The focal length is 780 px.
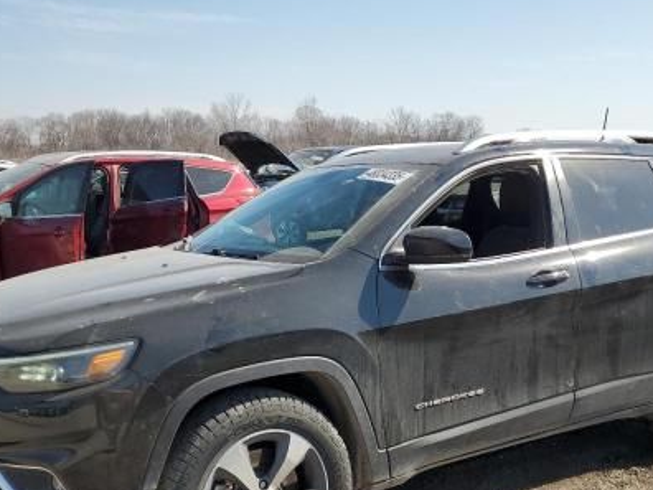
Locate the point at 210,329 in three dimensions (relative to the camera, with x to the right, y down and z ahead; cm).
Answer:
(-43, 31, 284)

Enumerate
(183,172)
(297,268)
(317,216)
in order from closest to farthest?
1. (297,268)
2. (317,216)
3. (183,172)

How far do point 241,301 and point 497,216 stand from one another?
5.99ft

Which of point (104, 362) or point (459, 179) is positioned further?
point (459, 179)

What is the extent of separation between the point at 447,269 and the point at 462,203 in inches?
37.2

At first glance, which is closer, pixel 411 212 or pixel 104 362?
pixel 104 362

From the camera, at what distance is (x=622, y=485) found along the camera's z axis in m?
4.06

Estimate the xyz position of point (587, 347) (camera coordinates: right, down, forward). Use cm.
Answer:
(127, 50, 374)

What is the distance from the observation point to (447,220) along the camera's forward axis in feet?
13.5

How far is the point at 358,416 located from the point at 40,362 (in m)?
1.23

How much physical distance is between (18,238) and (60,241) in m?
0.39

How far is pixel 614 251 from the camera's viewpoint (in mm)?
3913

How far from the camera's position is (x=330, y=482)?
3052mm

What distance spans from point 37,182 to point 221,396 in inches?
219

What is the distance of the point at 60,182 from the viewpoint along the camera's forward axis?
308 inches

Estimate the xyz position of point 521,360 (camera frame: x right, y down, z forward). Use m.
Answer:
(0.89, 0.53, 3.53)

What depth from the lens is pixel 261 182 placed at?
1403 centimetres

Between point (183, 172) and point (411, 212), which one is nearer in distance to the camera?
point (411, 212)

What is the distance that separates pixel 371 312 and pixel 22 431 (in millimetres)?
1378

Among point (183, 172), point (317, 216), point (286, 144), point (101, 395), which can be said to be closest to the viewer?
point (101, 395)

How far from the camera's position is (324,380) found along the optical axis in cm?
305

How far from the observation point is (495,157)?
3823 millimetres

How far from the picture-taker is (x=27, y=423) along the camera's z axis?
2651 millimetres
